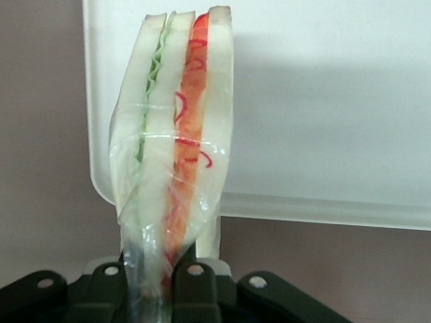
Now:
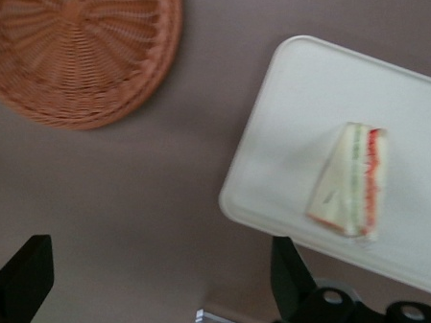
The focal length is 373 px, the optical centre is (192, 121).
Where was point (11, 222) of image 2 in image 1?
out of view
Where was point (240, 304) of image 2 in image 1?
hidden
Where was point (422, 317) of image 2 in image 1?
on the gripper
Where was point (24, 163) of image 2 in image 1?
out of view
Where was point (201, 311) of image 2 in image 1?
out of view
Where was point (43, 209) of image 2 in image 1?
out of view
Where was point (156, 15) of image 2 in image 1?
out of view
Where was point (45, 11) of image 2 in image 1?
out of view
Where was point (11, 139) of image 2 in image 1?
out of view
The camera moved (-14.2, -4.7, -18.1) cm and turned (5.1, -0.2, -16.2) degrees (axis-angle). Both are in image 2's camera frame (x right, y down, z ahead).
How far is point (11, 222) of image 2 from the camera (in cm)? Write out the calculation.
In image 1: out of view, so can't triangulate
Depth ~ 58.1 cm
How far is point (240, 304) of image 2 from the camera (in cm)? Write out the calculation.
In image 1: hidden, so can't triangulate
Depth ~ 55.6 cm
